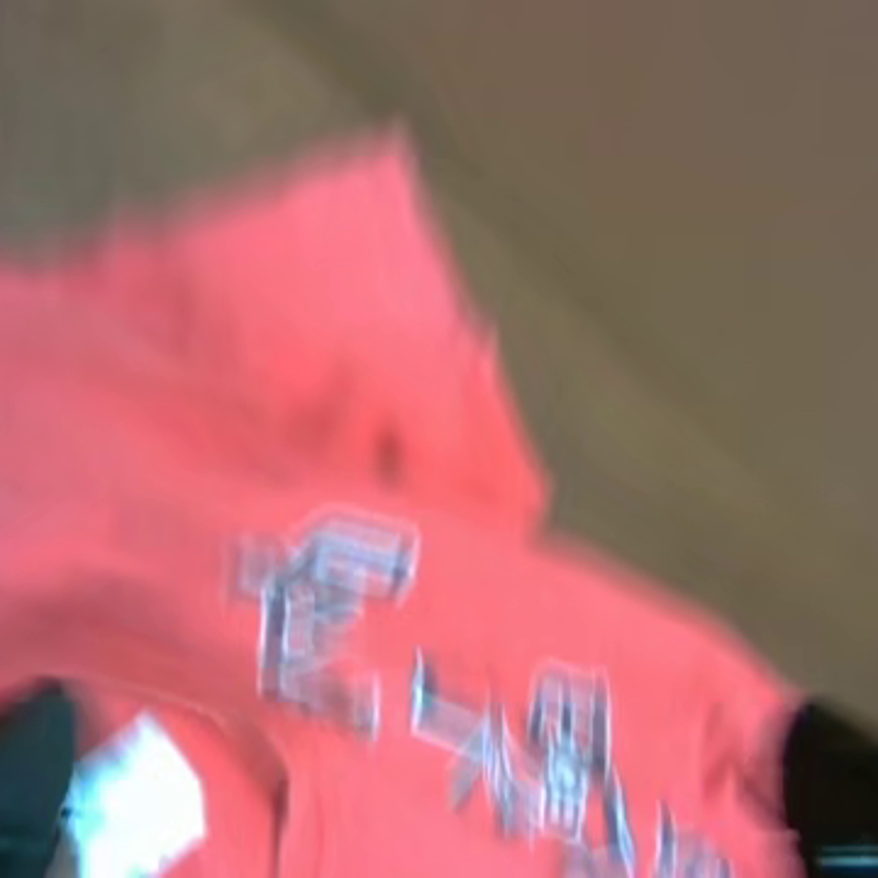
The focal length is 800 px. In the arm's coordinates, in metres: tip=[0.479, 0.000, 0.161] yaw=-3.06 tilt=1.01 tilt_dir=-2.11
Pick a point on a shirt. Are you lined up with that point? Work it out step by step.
Shirt: at (140, 488)
Spot straight below the gripper: (4, 697)
Offset right in the picture ≈ 0.030 m
Offset up in the picture ≈ 0.064 m
Picture right, in the arm's axes = (cos(yaw), sin(yaw)) = (cos(-3.06), sin(-3.06)) = (-0.997, -0.082)
Picture up, in the arm's axes = (-sin(yaw), cos(yaw)) = (0.082, -0.997)
Move = offset right · picture right + offset up · picture up = 0.030 · (-0.997, -0.082) + 0.064 · (0.082, -0.997) = (-0.025, -0.066) m
New position = tip + move = (0.479, 0.000) + (-0.025, -0.066) = (0.454, -0.066) m
Distance to move = √((-0.025)² + (-0.066)²) = 0.071 m
Lined up (within 0.02 m)? 0.071 ≥ 0.02, so no
